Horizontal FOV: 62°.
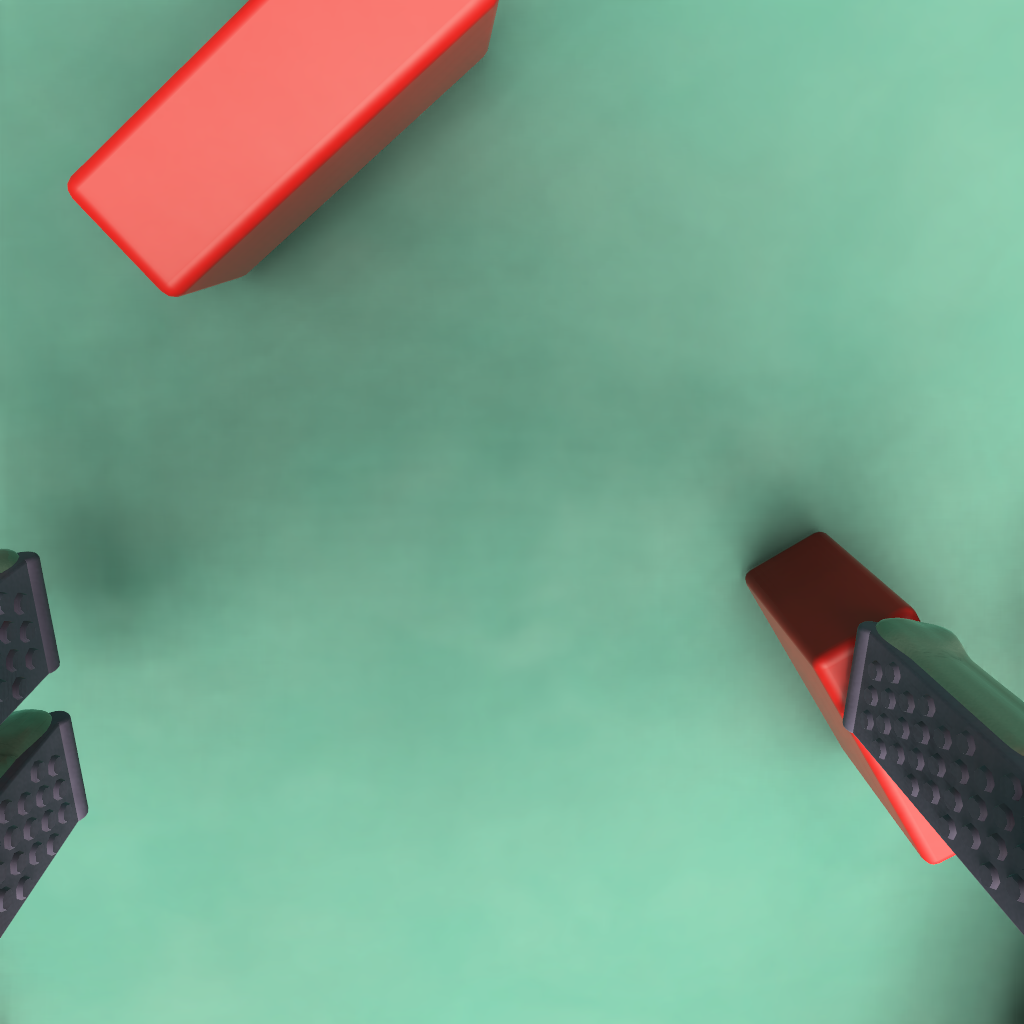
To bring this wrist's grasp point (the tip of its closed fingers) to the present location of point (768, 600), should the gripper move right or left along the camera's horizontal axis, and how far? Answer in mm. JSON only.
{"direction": "right", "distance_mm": 53}

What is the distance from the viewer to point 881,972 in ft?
0.670

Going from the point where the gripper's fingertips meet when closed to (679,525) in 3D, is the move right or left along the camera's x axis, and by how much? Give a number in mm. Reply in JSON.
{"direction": "right", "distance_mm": 38}

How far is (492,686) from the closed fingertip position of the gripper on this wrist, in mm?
42

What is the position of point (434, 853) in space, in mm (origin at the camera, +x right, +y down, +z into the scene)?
(-17, 74, 184)

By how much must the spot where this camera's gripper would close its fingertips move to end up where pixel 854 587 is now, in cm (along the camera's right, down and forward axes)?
(6.4, -1.3, 1.2)

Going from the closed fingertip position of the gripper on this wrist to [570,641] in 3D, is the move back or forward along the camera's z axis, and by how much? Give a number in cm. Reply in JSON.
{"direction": "forward", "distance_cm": 3.8}

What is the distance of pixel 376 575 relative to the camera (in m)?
0.161

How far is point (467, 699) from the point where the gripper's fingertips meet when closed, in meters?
0.043

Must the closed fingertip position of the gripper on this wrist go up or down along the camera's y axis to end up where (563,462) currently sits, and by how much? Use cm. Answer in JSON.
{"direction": "up", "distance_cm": 3.5}

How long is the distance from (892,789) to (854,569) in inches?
1.46

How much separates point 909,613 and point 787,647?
0.104 ft

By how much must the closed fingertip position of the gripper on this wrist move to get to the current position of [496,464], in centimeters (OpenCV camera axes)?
(0.4, -3.4, 2.5)

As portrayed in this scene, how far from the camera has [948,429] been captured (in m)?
0.159

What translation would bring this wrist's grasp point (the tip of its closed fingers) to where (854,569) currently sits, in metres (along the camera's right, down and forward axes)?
(0.065, -0.015, 0.016)

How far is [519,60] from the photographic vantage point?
13.3 centimetres

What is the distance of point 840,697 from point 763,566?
0.034 meters

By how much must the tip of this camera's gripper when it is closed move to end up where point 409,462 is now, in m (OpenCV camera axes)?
(-0.012, -0.034, 0.024)

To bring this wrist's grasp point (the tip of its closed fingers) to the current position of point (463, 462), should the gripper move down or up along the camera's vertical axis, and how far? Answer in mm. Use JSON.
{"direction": "up", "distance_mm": 34}

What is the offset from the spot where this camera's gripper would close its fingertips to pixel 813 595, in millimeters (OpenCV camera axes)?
(59, -11, 16)
